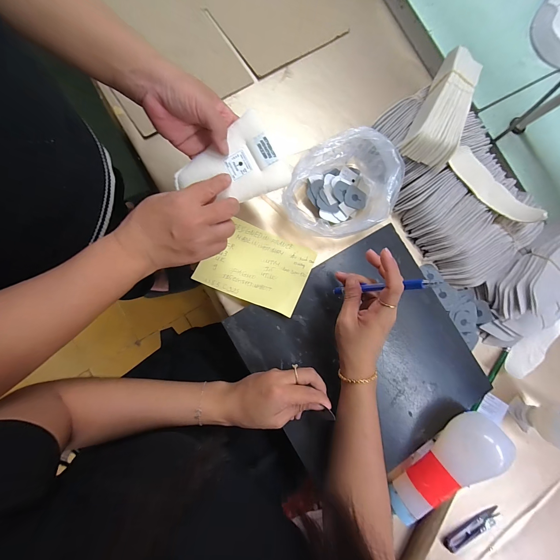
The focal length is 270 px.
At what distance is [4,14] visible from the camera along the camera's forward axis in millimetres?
234

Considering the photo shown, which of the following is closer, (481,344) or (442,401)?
(442,401)

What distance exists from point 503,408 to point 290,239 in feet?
1.43

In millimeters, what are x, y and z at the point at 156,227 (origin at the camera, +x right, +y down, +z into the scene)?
(-122, -52, 267)

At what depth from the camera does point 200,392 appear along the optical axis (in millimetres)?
331

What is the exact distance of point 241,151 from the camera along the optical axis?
326 millimetres

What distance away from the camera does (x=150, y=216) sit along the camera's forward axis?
265mm

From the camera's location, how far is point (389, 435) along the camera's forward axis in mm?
391

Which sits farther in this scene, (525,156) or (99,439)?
(525,156)

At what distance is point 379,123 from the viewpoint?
0.42 metres

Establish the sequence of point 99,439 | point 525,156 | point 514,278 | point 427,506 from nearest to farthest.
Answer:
point 99,439, point 427,506, point 514,278, point 525,156

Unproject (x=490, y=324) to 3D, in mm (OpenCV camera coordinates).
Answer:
(334, 70, 429)

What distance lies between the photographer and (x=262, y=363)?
37.5cm

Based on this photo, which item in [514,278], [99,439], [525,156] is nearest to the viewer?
[99,439]

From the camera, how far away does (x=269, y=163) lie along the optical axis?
12.92 inches

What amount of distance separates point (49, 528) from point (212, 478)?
9.9 centimetres

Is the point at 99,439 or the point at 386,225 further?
the point at 386,225

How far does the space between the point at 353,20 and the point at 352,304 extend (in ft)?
1.68

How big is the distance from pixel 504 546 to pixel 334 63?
82.6 cm

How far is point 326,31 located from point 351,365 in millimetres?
557

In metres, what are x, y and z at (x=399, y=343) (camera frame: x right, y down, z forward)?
(0.178, 0.094, 0.403)

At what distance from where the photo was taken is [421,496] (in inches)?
14.06

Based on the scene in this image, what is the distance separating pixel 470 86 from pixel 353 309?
0.35 m
